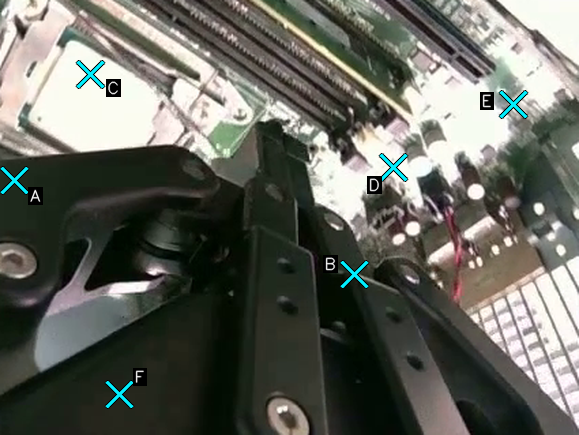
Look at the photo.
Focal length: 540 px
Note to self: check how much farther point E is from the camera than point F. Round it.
14 centimetres
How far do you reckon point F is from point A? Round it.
4 centimetres
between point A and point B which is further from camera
Point B
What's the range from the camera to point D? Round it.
22 centimetres
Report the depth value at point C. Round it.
18 centimetres
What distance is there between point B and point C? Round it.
13 centimetres
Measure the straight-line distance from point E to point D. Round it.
5 centimetres
